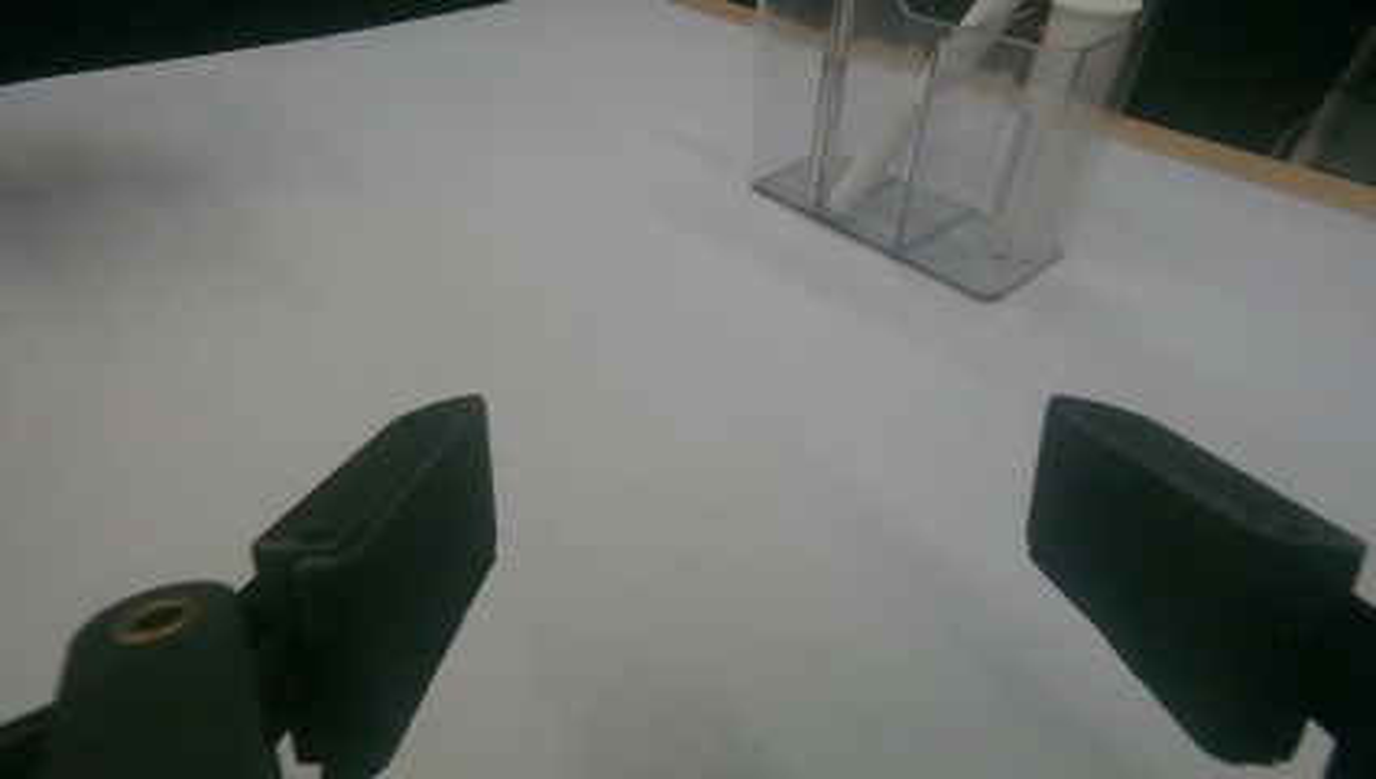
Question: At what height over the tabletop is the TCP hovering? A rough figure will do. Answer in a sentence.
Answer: The tips are 66 millimeters up.

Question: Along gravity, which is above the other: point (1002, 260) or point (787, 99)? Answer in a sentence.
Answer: It's point (787, 99).

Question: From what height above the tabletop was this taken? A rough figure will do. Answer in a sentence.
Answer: It's 146 millimeters up.

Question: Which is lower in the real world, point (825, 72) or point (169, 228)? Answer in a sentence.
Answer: Point (169, 228) is lower.

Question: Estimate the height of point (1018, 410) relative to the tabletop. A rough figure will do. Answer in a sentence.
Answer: Its height is 0 millimeters.

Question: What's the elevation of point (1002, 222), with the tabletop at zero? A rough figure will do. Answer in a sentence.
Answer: Its height is 32 millimeters.

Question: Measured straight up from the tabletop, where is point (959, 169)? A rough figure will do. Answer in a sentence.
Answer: Its height is 45 millimeters.

